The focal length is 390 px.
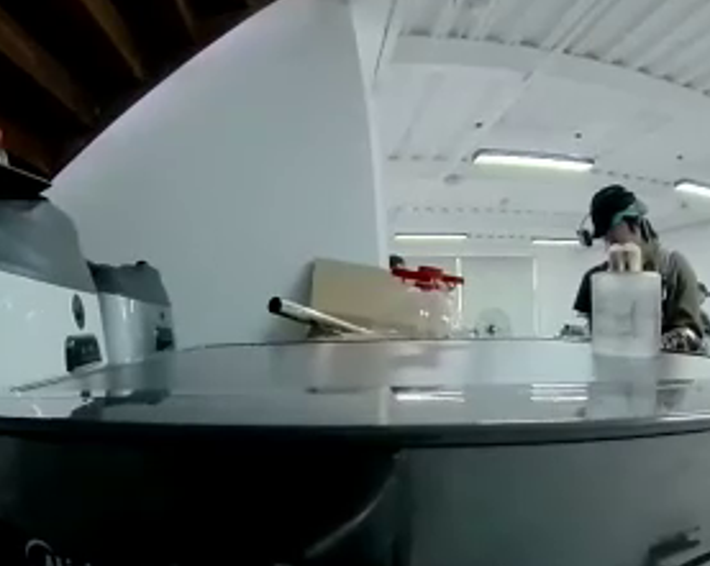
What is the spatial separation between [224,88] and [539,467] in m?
1.77

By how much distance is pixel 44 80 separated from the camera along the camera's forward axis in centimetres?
101.5

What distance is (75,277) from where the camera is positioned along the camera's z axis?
48.0 centimetres

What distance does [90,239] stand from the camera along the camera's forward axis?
1.38 meters

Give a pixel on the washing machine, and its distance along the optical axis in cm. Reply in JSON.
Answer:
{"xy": [562, 485], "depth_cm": 10.7}

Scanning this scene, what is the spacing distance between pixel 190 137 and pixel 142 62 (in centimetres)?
36.9

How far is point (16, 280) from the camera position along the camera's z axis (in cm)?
32.3

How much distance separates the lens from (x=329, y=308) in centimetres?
143.6

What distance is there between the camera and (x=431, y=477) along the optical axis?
10.0 centimetres

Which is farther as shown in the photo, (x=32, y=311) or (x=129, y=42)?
(x=129, y=42)

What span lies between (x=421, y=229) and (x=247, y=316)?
4.74m

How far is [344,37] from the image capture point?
1.70 meters

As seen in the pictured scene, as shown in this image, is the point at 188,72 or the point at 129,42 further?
the point at 188,72

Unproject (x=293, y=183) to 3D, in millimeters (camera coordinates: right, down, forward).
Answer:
(-234, -407, 1591)

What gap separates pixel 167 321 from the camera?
1171 mm

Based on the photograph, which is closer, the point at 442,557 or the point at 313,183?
the point at 442,557

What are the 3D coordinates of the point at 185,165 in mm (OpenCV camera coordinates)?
(-652, -507, 1494)

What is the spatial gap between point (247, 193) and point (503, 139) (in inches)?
121.20
